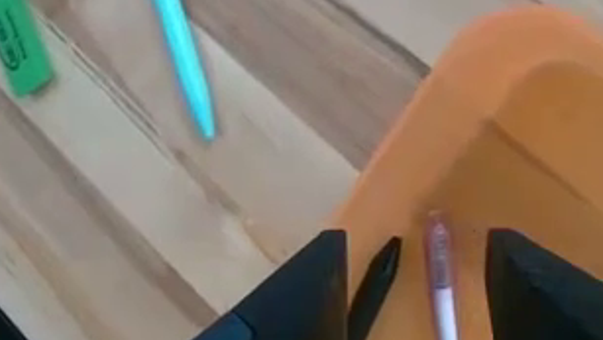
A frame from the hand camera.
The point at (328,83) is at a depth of 221 mm.
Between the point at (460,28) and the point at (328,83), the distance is 50 mm.
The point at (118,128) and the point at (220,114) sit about 52 mm from each other.
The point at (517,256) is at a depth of 91 mm.
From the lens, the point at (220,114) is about 245 mm away.
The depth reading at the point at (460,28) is 196 mm.
